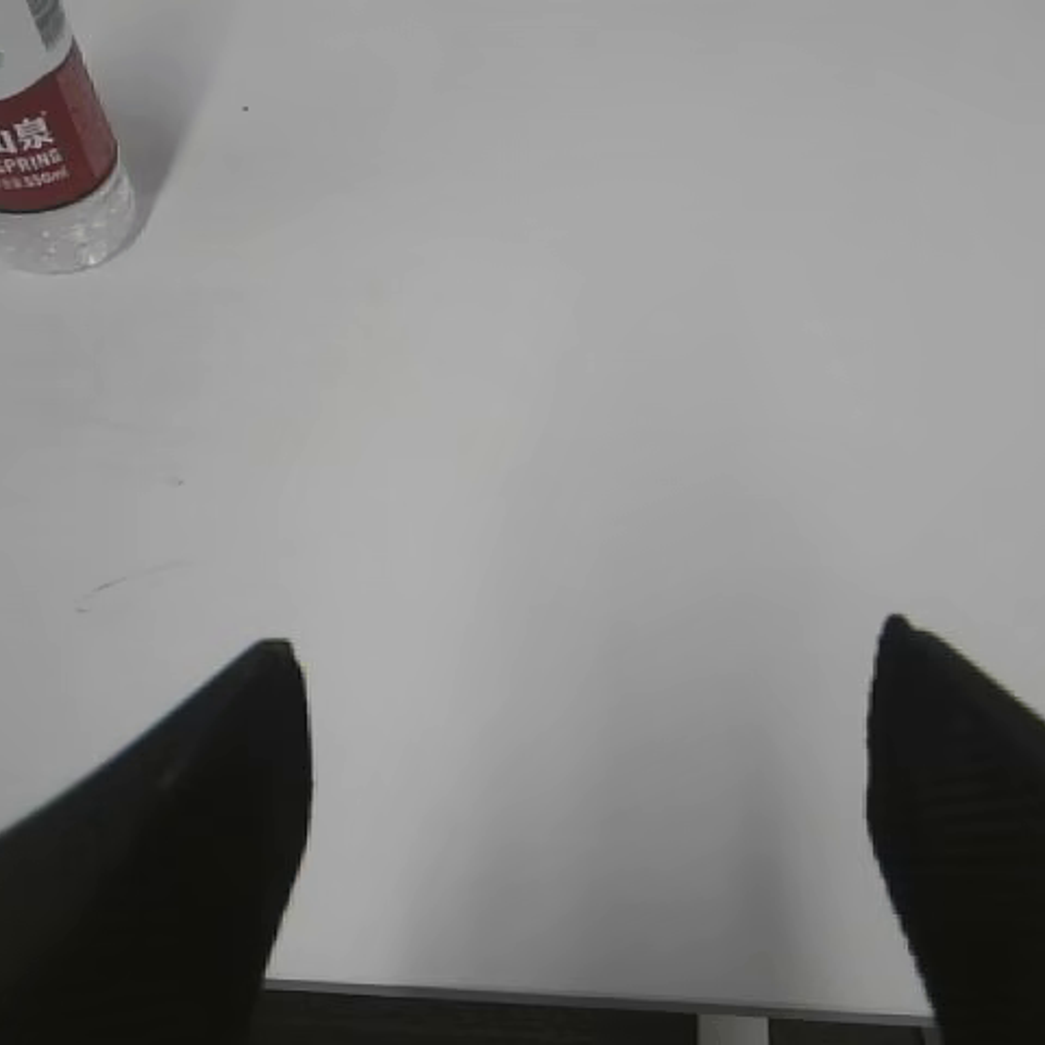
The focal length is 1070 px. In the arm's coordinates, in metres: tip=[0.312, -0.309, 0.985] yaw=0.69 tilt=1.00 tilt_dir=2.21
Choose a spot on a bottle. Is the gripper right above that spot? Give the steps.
Bottle: pixel (22, 142)
Spot straight below the gripper: (515, 980)
Error right in the image ~ -0.175 m
Error up in the image ~ 0.252 m
Image right, in the arm's axes = (cos(yaw), sin(yaw)) = (cos(0.69), sin(0.69)) = (0.771, 0.637)
Image up, in the arm's axes = (-sin(yaw), cos(yaw)) = (-0.637, 0.771)
Move = error right * image right + error up * image up = -0.175 * (0.771, 0.637) + 0.252 * (-0.637, 0.771) = (-0.295, 0.083) m
New position = tip + move = (0.312, -0.309) + (-0.295, 0.083) = (0.017, -0.226) m
Length of the move = sqrt((-0.295)**2 + 0.083**2) = 0.306 m
Lined up (within 0.02 m)? 0.306 >= 0.02, so no
